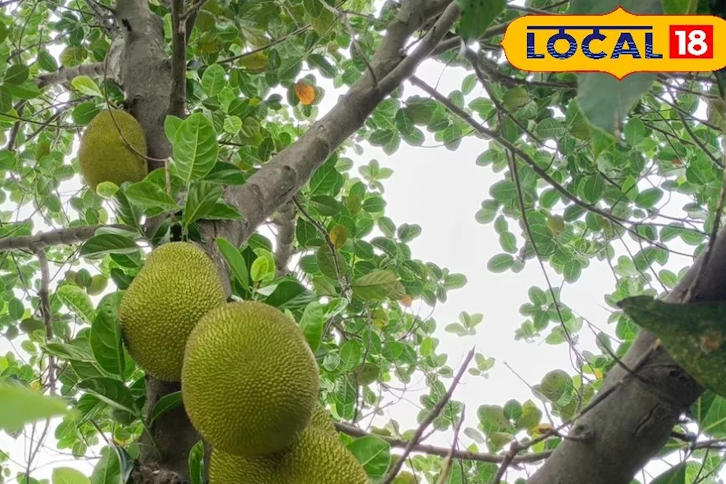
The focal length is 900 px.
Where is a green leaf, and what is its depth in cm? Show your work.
Position in the image: (108, 335)
Endpoints: (107, 295), (110, 373)
Span in the image = sqrt((110 - 107)**2 + (373 - 295)**2) = 78 px
Actual span ~ 11.3 cm
Distance = focal length * actual span / span in the image = 900 * 11.3 / 78 = 130.4 cm
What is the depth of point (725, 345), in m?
0.843
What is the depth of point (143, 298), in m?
1.275
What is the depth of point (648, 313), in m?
0.851
